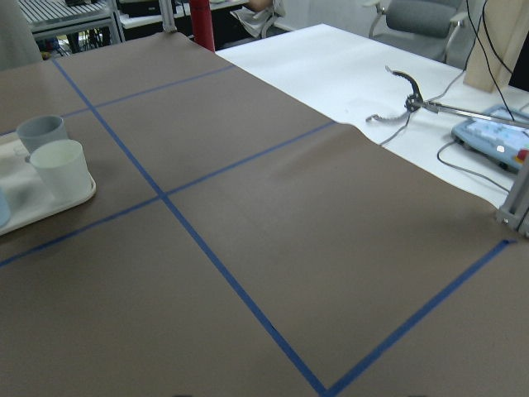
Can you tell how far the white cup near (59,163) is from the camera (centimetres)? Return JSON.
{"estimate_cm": 62.1}
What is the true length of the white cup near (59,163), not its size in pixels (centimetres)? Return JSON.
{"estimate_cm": 10.0}
